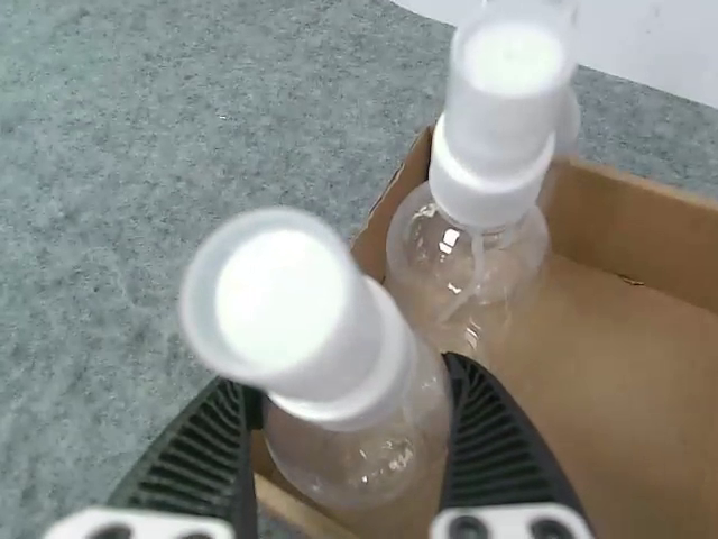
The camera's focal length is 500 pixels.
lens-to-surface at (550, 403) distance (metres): 0.252
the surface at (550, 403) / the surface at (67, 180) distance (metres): 0.310
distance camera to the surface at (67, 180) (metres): 0.316
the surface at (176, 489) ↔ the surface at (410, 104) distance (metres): 0.304
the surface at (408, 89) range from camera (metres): 0.353
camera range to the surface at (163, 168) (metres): 0.318
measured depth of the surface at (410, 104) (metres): 0.344
